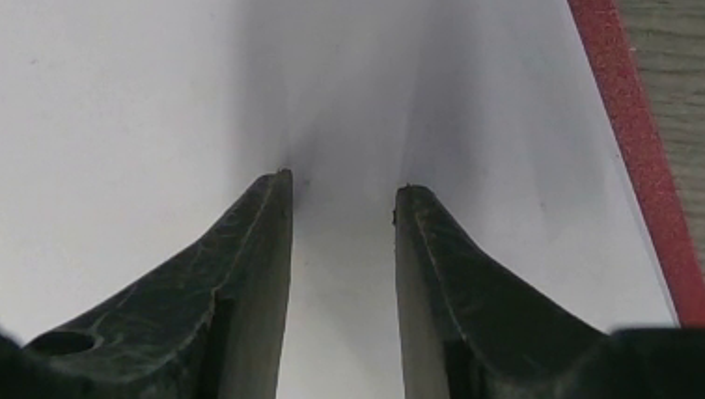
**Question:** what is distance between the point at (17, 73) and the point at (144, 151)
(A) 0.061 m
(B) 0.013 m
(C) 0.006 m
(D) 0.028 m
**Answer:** D

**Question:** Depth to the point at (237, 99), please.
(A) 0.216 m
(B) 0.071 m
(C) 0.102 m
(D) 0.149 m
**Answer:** D

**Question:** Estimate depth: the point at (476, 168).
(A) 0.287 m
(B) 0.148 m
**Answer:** B

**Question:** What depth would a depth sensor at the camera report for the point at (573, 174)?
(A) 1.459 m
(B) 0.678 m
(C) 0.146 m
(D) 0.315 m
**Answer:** C

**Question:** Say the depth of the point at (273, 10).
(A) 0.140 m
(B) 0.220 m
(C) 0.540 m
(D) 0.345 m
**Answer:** A

